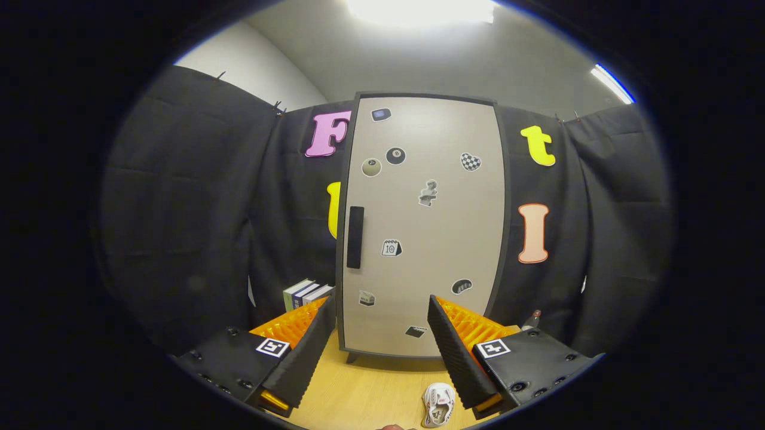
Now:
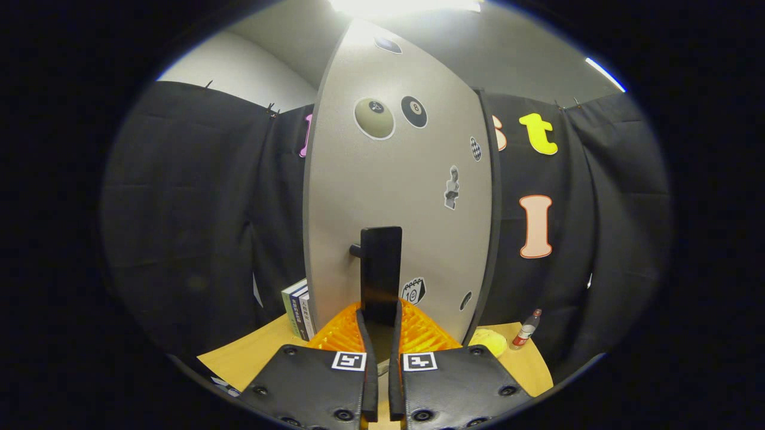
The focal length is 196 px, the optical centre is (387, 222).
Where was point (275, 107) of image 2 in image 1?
[282, 106]
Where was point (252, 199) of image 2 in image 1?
[254, 193]
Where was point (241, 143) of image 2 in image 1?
[248, 140]
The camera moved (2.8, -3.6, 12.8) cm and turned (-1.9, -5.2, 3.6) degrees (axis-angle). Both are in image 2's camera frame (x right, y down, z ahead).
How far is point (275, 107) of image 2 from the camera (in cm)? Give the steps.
Same point in image 1: (282, 106)
Lens distortion: too large to triangulate
Depth by eye: about 95.6 cm
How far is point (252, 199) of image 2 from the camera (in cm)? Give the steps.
Same point in image 1: (254, 193)
Lens distortion: too large to triangulate
Depth by eye: about 85.6 cm
